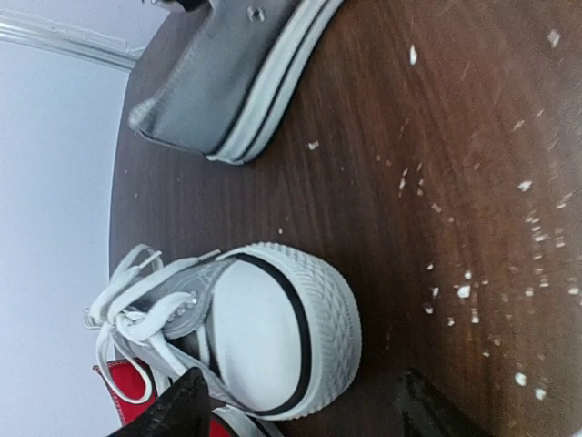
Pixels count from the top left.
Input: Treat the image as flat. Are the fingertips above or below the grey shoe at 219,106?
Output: below
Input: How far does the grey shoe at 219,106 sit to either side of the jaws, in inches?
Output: left: 1.8
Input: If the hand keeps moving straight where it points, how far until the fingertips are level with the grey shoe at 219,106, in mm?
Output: 102
